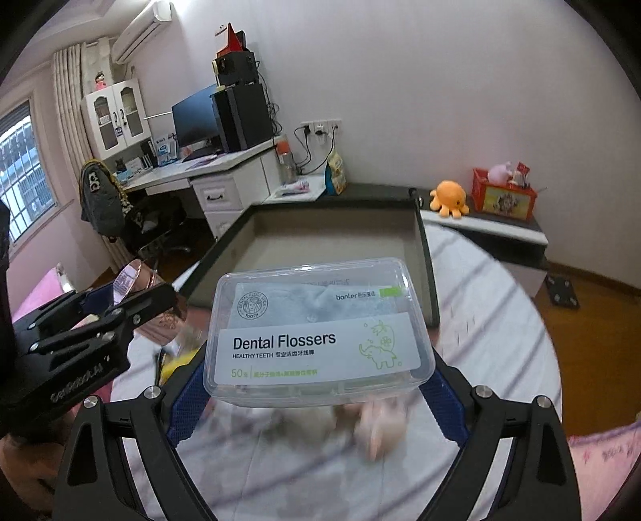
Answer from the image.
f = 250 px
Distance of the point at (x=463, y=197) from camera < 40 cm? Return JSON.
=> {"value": false}
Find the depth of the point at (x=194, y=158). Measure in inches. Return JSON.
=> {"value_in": 55.4}
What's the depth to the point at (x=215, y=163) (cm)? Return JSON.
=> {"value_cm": 105.0}
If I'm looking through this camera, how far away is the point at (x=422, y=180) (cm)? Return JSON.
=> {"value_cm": 121.4}
